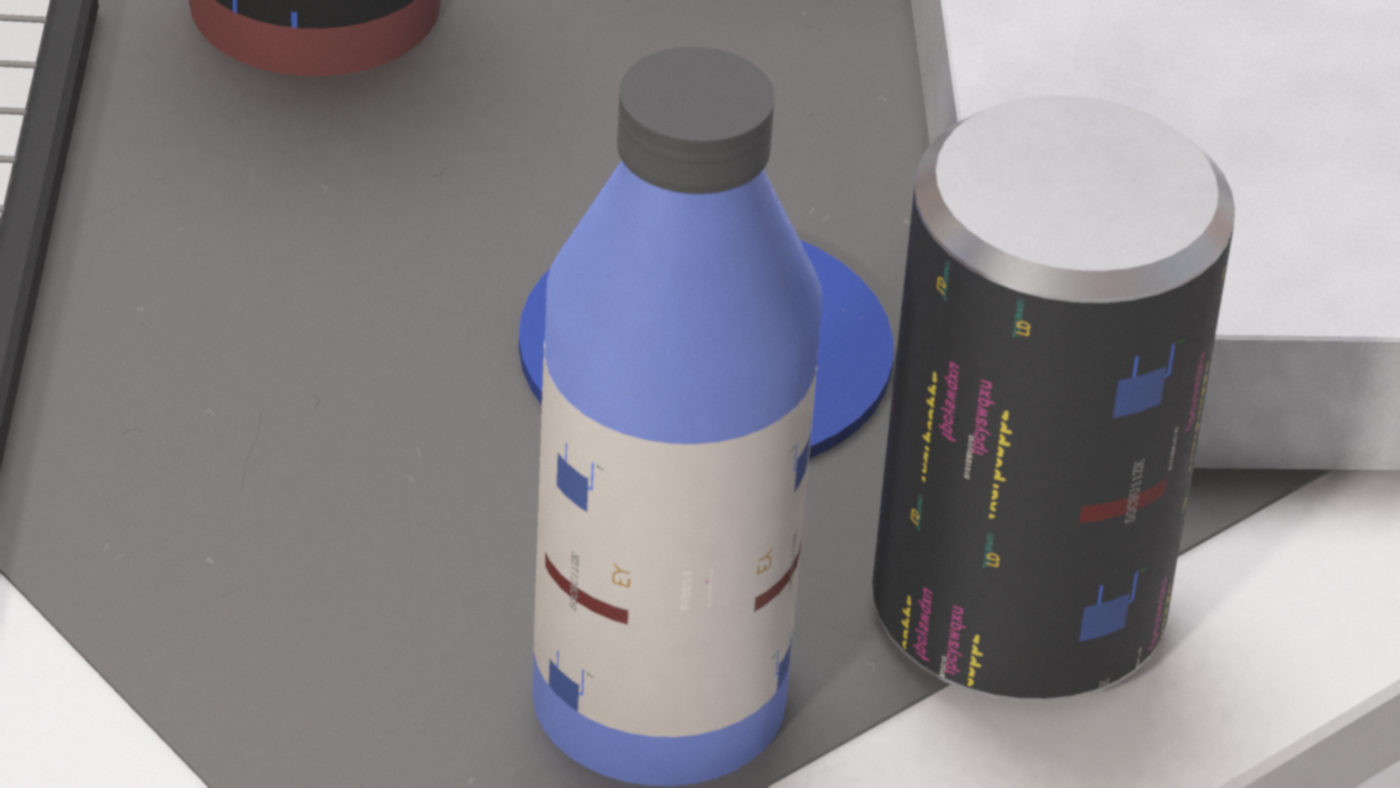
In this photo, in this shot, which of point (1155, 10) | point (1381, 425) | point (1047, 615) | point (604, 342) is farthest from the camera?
point (1155, 10)

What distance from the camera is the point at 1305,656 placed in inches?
37.78

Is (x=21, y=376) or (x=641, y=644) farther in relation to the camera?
(x=21, y=376)

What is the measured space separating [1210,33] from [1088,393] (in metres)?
0.211

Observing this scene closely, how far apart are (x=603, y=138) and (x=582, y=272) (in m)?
0.240

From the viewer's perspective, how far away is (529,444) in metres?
0.998

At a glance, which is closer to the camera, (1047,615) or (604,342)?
(604,342)

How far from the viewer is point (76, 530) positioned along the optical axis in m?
0.968

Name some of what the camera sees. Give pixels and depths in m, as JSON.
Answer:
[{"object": "bottle", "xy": [675, 437], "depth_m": 0.853}]

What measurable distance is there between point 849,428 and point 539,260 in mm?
95

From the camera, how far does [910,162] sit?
1.085 m

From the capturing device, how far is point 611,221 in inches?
33.16

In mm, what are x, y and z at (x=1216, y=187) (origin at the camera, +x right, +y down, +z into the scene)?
(106, -42, 885)

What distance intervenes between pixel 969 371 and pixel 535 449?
14.7 cm

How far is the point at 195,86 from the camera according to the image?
43.05 inches

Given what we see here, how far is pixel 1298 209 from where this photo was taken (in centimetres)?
101.2

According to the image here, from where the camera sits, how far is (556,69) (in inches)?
43.57

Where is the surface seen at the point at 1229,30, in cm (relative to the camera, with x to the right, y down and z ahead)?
(13.1, -9.0, 106.5)
